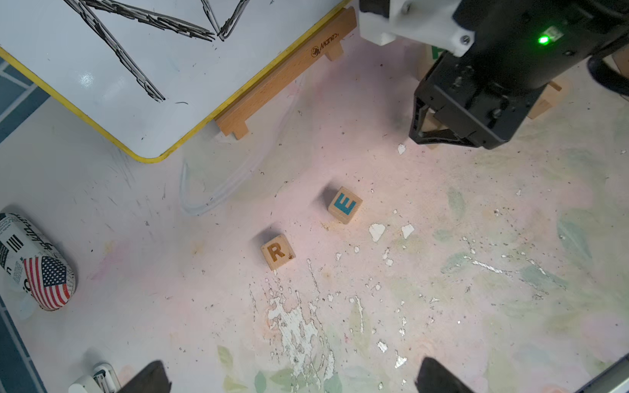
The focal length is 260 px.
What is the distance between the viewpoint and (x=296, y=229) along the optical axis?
1.052 ft

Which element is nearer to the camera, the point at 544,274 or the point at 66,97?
the point at 66,97

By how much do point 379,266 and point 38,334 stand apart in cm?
48.1

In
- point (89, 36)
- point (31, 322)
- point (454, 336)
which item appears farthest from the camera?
point (31, 322)

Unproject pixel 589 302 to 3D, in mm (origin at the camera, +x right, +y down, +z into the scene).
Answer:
(292, 107, 295)

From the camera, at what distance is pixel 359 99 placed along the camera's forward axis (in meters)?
0.342

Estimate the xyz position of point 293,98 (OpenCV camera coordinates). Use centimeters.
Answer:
(-3.0, -11.9, 34.6)

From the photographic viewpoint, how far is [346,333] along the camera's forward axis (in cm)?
29.8

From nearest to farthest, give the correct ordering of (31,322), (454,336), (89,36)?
(89,36) < (454,336) < (31,322)

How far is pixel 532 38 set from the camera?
0.147 m

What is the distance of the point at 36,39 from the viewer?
186 millimetres

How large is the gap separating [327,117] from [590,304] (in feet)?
1.140

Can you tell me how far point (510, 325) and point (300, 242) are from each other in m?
0.248

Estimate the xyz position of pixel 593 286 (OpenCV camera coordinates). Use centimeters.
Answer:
(29.7, 9.1, 29.7)

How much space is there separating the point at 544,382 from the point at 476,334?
0.078m

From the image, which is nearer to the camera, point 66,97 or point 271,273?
point 66,97

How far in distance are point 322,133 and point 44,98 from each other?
0.430 m

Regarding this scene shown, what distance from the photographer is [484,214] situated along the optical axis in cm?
31.4

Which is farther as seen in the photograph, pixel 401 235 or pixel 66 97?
pixel 401 235

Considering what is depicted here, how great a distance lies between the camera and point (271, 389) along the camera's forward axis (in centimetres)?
29.2

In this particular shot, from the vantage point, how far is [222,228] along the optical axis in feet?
1.067

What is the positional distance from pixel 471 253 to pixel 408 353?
5.08 inches

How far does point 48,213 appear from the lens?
342mm
